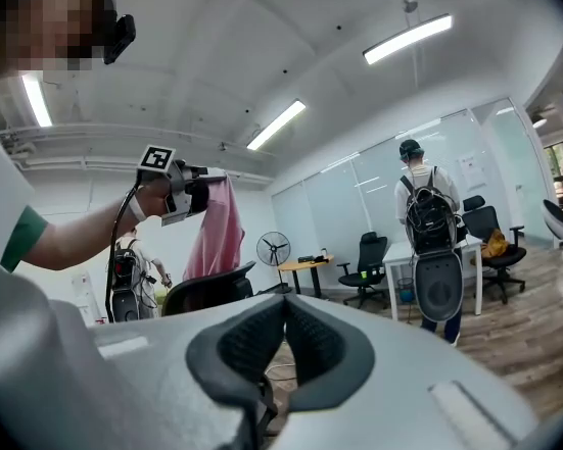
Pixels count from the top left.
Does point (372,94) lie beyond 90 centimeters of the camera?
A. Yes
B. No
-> A. Yes
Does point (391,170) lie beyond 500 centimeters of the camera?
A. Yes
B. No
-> B. No
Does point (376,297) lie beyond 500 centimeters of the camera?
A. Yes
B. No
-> B. No
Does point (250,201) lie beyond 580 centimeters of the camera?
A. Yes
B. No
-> B. No
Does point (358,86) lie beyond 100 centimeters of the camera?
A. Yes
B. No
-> A. Yes
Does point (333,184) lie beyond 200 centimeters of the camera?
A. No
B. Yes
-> B. Yes
